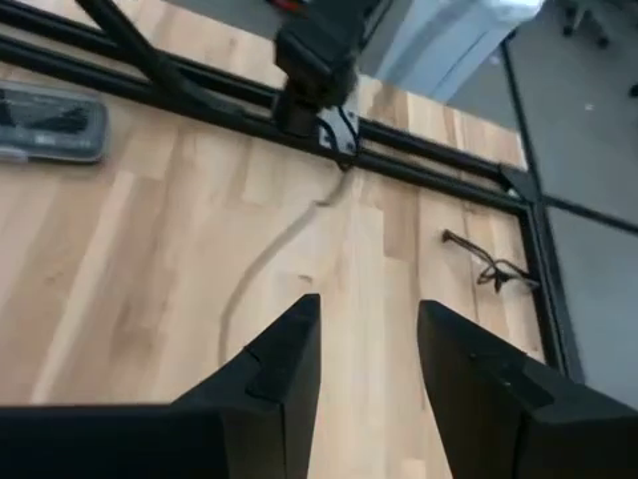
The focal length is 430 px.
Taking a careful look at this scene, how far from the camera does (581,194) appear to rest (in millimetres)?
2060

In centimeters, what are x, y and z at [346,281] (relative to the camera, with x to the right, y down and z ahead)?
(3.1, 4.7, 48.6)

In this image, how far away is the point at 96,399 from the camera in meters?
0.353

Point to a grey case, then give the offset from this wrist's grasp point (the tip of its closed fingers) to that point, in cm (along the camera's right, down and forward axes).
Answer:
[4,112], offset (-30.8, -13.8, 30.0)

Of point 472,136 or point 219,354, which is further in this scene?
point 472,136

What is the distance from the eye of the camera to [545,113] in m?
2.282

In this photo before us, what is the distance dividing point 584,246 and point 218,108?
1.909 metres

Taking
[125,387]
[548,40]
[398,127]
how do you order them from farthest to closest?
[548,40] → [398,127] → [125,387]

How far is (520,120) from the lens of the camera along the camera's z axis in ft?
7.114

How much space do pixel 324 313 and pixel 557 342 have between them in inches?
12.11

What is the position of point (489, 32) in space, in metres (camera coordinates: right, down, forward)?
(0.604, -0.730, 1.494)

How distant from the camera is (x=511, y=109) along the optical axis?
218.5 cm

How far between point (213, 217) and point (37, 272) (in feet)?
0.543

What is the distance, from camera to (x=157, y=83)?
47.3 centimetres

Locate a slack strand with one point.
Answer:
[253, 272]

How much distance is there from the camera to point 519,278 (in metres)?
0.539

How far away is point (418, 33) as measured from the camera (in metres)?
1.565

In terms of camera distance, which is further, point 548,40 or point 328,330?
point 548,40

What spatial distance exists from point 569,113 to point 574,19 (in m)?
0.982
